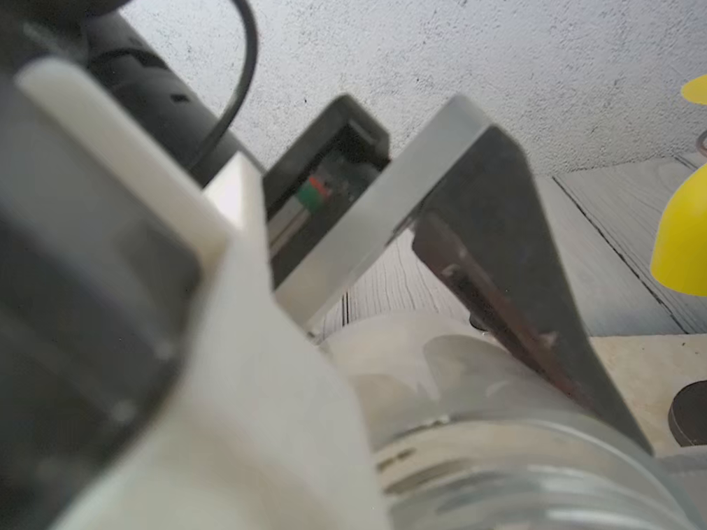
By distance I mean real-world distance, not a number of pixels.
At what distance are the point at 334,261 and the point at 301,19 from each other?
19.26 inches

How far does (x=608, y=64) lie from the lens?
1.745 ft

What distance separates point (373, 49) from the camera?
530mm

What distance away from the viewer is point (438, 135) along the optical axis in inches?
3.92

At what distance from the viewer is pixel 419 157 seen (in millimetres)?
99

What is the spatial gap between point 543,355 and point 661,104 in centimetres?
54.8

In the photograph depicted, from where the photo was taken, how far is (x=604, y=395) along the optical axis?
0.117 metres

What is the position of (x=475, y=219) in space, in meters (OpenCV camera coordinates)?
(0.025, -0.009, 0.103)

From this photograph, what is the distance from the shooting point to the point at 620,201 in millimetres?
607

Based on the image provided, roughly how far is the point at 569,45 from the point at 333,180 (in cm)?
51.1

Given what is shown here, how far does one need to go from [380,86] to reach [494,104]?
0.129m

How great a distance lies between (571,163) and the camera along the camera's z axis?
0.590 metres

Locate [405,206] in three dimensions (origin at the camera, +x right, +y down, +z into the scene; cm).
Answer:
(1.0, -1.1, 9.9)

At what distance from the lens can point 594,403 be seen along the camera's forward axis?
0.116 meters

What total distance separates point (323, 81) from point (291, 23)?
67 millimetres

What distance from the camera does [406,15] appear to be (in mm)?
511

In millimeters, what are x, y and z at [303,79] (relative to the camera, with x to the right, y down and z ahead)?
(-60, -199, 549)
